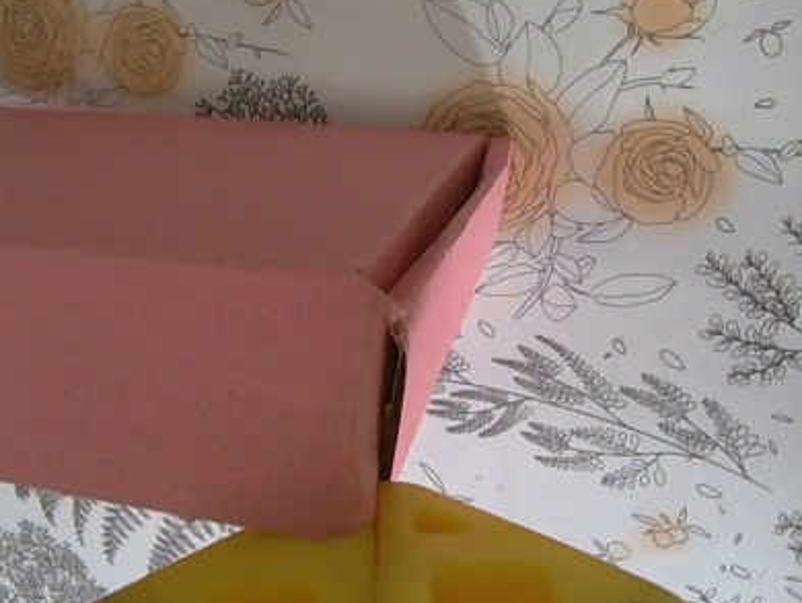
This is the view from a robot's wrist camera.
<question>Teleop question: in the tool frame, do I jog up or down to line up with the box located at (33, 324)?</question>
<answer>up</answer>
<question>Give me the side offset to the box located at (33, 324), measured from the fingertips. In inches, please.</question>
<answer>1.5 in to the left</answer>
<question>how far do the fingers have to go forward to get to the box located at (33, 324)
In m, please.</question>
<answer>~0.006 m</answer>
